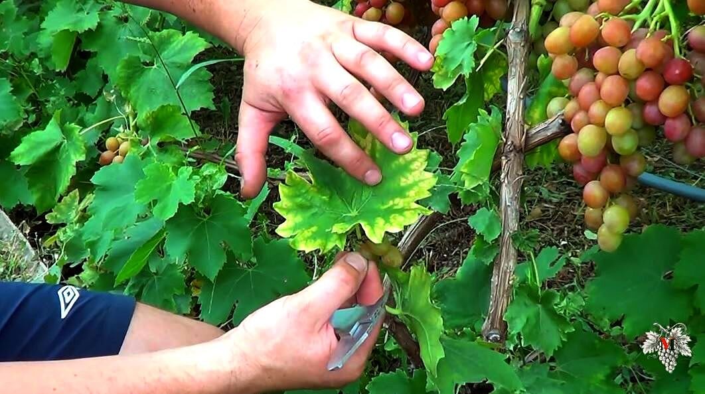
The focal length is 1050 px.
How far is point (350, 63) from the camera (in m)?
0.84
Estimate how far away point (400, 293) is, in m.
0.86
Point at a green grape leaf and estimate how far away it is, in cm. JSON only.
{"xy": [354, 196], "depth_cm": 84.1}
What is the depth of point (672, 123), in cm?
79.8
